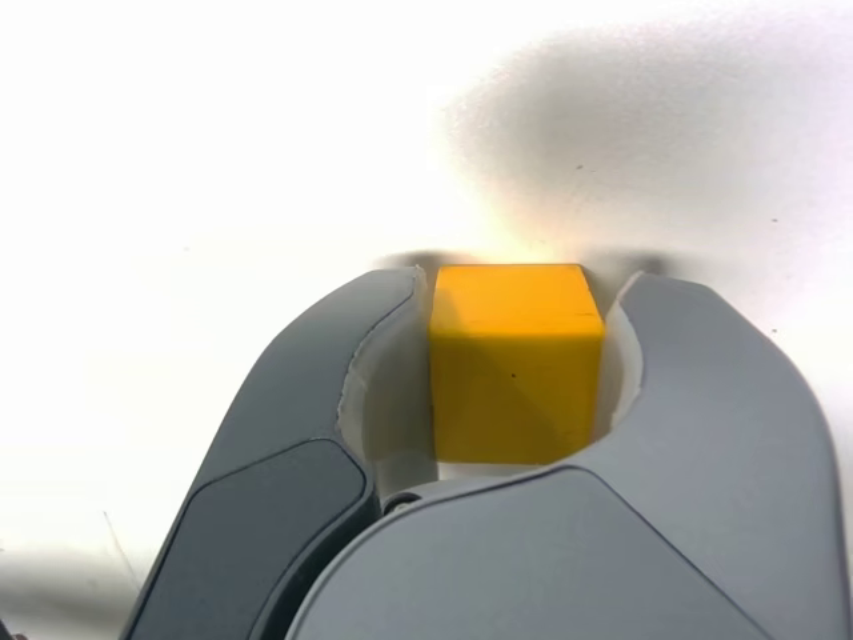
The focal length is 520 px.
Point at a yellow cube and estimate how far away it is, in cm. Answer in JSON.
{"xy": [513, 362], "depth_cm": 11.5}
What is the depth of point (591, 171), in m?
0.14
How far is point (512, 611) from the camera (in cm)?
5.0
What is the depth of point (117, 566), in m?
0.25
